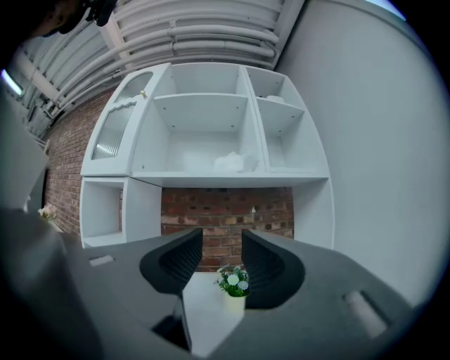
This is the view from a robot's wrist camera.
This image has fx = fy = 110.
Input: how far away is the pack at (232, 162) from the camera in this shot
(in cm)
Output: approx. 29.3 centimeters
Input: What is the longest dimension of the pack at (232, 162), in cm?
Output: approx. 12.5 centimeters
